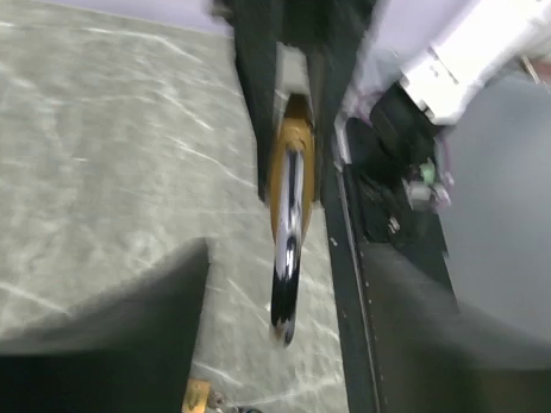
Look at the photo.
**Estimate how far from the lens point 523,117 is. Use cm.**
About 79.2 cm

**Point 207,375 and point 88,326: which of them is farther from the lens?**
Point 207,375

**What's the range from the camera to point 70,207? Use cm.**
About 49.3 cm

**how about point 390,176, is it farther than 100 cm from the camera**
No

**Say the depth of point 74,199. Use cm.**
About 49.9 cm

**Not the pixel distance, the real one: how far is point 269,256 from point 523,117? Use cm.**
About 56.4 cm

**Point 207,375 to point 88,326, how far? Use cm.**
About 38.0 cm

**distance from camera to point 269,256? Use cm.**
About 51.9 cm

